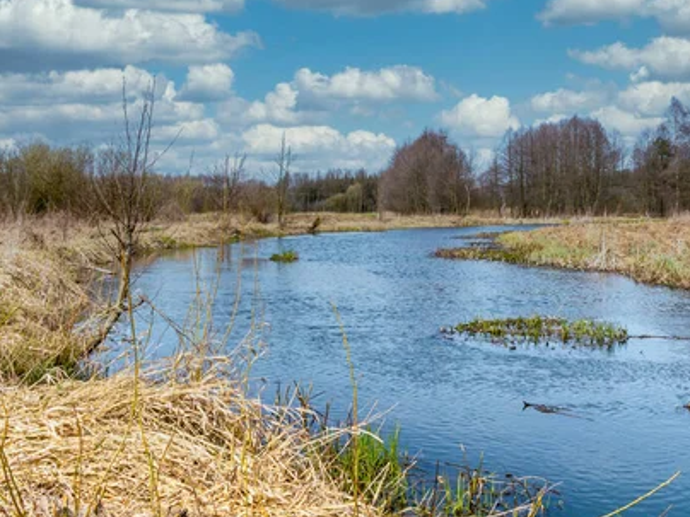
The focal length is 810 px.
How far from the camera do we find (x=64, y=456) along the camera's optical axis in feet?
12.8

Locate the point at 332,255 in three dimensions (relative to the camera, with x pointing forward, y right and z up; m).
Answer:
(30.05, -0.46, 0.13)

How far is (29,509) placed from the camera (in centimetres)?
300

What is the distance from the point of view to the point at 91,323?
9300mm

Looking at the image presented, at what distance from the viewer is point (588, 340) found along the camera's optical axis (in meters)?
12.7

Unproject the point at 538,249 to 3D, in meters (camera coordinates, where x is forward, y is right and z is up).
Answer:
(28.49, 6.85, 0.30)

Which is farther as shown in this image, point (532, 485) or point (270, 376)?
point (270, 376)

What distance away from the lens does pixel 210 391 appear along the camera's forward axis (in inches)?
203

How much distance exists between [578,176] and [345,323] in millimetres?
54112

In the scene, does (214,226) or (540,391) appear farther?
(214,226)

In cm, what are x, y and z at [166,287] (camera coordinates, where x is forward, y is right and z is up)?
(1859, -403, -65)

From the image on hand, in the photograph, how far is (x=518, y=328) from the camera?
44.5ft

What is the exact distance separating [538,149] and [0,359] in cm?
6325

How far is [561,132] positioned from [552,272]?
49.0m

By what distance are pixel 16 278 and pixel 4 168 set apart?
873 inches

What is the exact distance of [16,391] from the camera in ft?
16.6

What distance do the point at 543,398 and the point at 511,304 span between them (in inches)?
292

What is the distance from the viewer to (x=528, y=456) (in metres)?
7.15

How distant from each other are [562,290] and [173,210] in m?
23.4

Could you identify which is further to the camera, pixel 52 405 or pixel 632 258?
pixel 632 258

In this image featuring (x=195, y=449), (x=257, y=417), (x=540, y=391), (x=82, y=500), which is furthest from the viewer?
(x=540, y=391)

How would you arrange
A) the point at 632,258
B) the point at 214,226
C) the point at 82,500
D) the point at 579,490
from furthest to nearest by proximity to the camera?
1. the point at 214,226
2. the point at 632,258
3. the point at 579,490
4. the point at 82,500

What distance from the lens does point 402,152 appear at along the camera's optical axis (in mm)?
72173
